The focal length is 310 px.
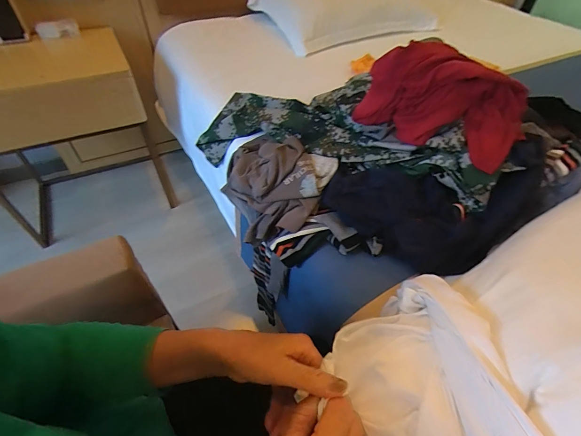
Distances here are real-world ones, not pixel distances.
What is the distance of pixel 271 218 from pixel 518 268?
39.5 cm

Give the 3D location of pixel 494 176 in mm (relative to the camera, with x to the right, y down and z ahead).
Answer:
(328, -66, 496)

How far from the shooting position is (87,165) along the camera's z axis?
59.36 inches

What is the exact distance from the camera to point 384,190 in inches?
22.04

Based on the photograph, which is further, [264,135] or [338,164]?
[264,135]

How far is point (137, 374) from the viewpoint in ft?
1.106

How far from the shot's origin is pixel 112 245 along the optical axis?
0.554m

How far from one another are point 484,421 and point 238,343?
22.1cm

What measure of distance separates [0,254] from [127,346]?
48.72 inches

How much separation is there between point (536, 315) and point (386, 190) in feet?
1.035

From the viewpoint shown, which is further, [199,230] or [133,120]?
[199,230]

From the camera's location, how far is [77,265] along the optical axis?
0.512 meters

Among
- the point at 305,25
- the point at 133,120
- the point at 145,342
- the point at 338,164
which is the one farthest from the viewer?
the point at 305,25

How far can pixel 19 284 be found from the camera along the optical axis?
0.469 m

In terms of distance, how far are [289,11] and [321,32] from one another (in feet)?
0.457

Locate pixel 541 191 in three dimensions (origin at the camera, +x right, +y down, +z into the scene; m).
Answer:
(0.462, -0.048, 0.568)

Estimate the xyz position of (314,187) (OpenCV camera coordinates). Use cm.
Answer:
(4.7, -5.9, 59.6)

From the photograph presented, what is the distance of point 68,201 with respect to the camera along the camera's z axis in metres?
1.360

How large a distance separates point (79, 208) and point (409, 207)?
138.7cm

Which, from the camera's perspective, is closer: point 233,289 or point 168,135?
point 233,289

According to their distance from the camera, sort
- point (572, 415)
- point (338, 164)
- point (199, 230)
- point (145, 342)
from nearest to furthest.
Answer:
point (572, 415) < point (145, 342) < point (338, 164) < point (199, 230)

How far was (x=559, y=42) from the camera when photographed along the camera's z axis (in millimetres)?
1487

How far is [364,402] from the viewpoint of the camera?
0.282m
